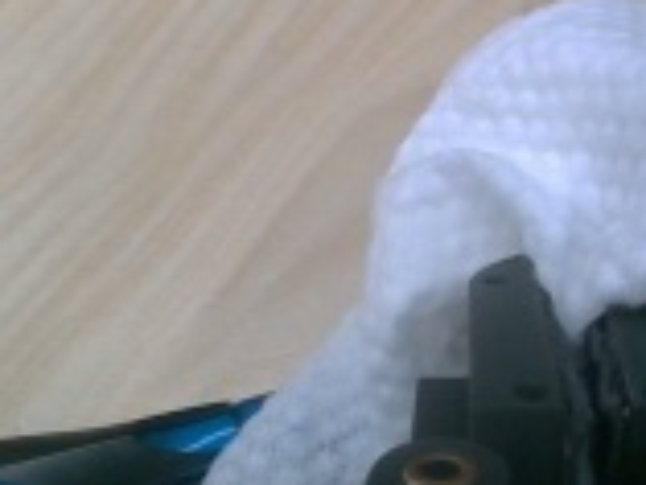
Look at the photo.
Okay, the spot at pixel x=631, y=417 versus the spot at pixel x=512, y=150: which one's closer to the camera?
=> The spot at pixel x=631, y=417, I think.
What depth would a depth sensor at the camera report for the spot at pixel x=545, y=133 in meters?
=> Maybe 0.10 meters.
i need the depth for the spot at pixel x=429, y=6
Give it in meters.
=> It's roughly 0.20 meters from the lens.
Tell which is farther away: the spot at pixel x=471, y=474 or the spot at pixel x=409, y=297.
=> The spot at pixel x=409, y=297 is further away.
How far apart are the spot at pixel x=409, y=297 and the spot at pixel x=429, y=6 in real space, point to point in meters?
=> It's about 0.12 meters.
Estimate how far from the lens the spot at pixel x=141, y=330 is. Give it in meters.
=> That's 0.15 meters.
